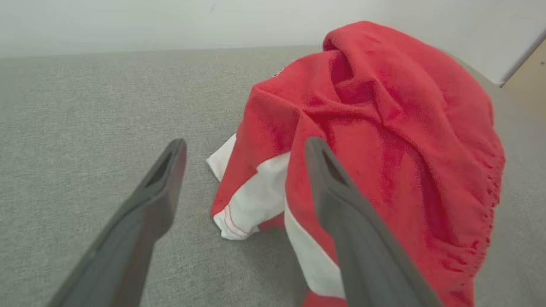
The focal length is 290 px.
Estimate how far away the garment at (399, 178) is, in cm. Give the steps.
Physical size ≈ 17.5 cm
Edge pixels: (218, 189), (501, 172)
Size in the image = √((501 − 218)² + (189 − 172)²) = 284 px
Depth = focal length × physical size ÷ size in the image = 290 × 17.5 ÷ 284 = 17.9 cm
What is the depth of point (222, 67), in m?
0.386
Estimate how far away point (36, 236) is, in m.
0.192
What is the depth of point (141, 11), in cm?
49.7
